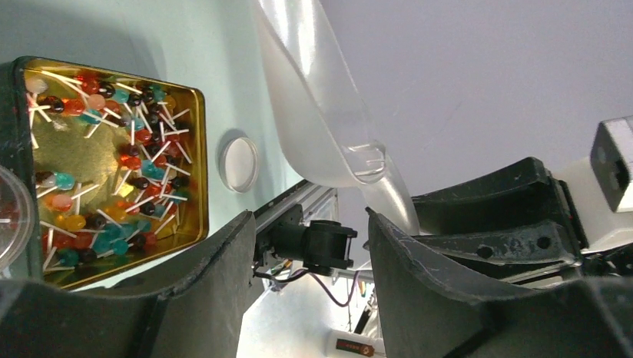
### Compare the depth of pixel (235, 204) and pixel (61, 152). Which is farther?
pixel (235, 204)

### Compute the depth of pixel (459, 229) in camera coordinates. Answer in cm.
26

### Can you tell how far pixel (511, 276) is from the camera? Answer in cm.
21

